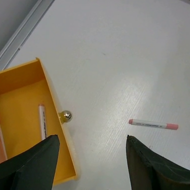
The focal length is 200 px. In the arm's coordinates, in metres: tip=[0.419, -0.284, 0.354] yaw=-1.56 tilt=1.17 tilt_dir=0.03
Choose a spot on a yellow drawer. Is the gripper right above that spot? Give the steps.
Yellow drawer: pixel (20, 103)
Where the gripper would land: (101, 164)
Error right in the picture ≈ -0.162 m
Error up in the picture ≈ 0.117 m
Picture right, in the arm's axes = (cos(yaw), sin(yaw)) = (cos(-1.56), sin(-1.56)) = (0.011, -1.000)
Picture up, in the arm's axes = (-sin(yaw), cos(yaw)) = (1.000, 0.011)
Move = error right * picture right + error up * picture up = -0.162 * (0.011, -1.000) + 0.117 * (1.000, 0.011) = (0.115, 0.163) m
New position = tip + move = (0.419, -0.284) + (0.115, 0.163) = (0.534, -0.121) m
Distance to move = sqrt(0.115^2 + 0.163^2) = 0.199 m
Lined up (within 0.02 m)? 0.199 >= 0.02, so no
